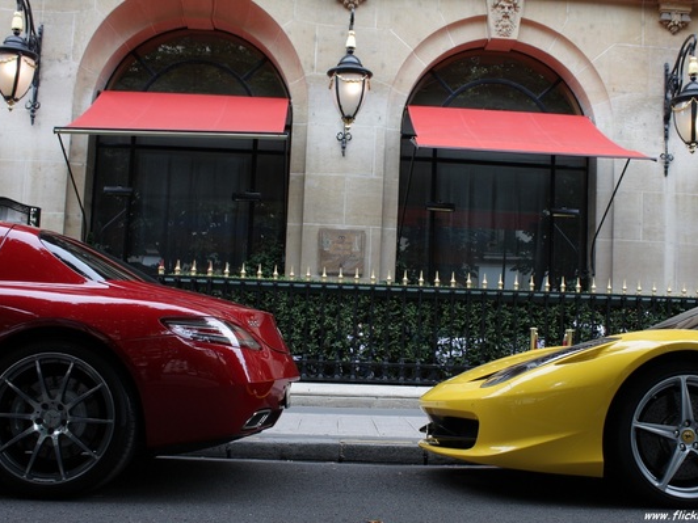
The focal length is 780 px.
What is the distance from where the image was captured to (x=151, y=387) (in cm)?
421

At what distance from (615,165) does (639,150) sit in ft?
1.46

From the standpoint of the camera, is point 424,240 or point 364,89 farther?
point 424,240

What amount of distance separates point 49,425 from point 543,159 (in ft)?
35.8

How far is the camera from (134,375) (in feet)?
13.9

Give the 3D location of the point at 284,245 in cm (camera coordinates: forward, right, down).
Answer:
(1305, -108, -26)

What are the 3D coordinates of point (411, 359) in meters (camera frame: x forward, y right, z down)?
(9.01, 0.72, 1.13)

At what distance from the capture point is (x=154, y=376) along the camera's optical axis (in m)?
4.21

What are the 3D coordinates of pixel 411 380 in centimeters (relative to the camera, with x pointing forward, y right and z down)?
(883, 70, 135)

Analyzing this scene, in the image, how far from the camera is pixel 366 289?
29.5ft

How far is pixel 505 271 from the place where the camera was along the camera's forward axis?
13184mm

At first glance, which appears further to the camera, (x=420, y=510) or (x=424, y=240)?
(x=424, y=240)

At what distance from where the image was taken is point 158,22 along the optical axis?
13003 mm

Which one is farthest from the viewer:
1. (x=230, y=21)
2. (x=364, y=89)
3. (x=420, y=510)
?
(x=230, y=21)

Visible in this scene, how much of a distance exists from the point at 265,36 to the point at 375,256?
4.10 metres

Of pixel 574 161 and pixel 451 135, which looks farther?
pixel 574 161

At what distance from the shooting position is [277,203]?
13.3 meters

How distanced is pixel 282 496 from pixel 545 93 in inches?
416

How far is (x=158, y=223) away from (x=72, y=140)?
187 cm

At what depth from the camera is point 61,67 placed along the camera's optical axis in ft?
40.2

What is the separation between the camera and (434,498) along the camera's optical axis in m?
4.66

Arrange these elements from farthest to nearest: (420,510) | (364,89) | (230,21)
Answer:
(230,21)
(364,89)
(420,510)

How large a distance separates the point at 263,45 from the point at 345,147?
7.79 ft
